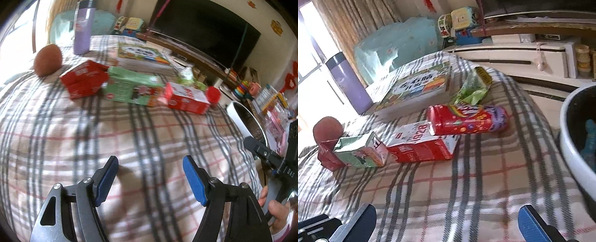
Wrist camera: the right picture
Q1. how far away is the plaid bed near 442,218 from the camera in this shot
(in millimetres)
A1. 151 millimetres.

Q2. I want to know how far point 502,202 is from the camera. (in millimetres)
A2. 143 millimetres.

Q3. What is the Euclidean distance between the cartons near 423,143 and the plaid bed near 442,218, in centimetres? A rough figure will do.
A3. 9 centimetres.

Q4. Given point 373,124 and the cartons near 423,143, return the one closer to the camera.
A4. The cartons near 423,143.

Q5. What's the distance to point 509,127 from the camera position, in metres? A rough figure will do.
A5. 0.21 metres.

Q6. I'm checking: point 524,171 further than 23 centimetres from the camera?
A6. No.

